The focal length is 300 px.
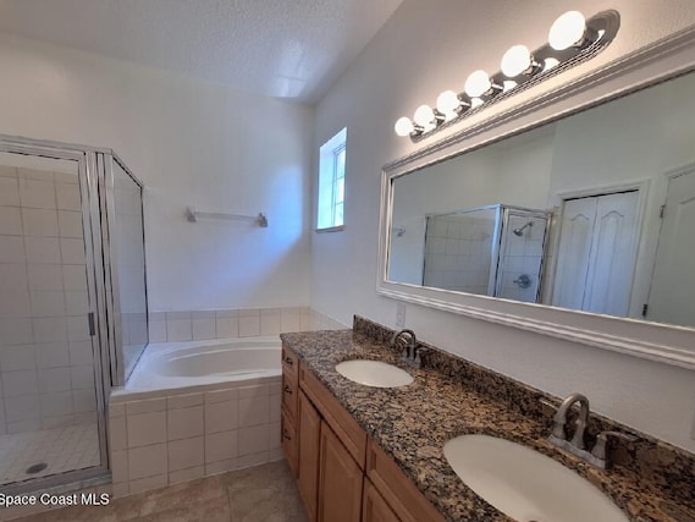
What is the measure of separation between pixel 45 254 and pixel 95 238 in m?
0.82

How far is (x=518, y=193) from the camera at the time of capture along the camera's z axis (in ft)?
3.66

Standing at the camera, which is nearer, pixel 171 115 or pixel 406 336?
pixel 406 336

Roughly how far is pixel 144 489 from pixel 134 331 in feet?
3.09

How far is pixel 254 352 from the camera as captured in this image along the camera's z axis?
2.61 m

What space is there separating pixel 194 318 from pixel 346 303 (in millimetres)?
1347

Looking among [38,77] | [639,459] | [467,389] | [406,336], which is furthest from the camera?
[38,77]

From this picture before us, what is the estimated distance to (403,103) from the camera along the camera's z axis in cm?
164

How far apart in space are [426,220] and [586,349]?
87 cm

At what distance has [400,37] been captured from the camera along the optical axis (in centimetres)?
166

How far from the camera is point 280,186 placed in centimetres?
275

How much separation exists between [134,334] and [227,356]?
74 centimetres

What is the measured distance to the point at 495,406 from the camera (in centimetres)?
105

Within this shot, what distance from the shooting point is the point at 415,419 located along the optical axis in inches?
37.1

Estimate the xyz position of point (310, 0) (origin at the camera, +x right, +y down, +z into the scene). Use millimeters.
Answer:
(-201, -1382, 1585)

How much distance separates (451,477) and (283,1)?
2.16 metres

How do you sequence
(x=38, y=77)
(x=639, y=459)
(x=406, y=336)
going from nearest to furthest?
(x=639, y=459) → (x=406, y=336) → (x=38, y=77)

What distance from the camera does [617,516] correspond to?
638 mm

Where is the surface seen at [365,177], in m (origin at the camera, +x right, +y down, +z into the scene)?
(0.11, -0.54, 1.97)

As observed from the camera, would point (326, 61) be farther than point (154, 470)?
Yes

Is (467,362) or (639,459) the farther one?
(467,362)

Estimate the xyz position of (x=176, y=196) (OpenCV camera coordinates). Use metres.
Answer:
(-1.41, -0.53, 2.40)

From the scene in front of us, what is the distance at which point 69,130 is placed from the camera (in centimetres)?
204
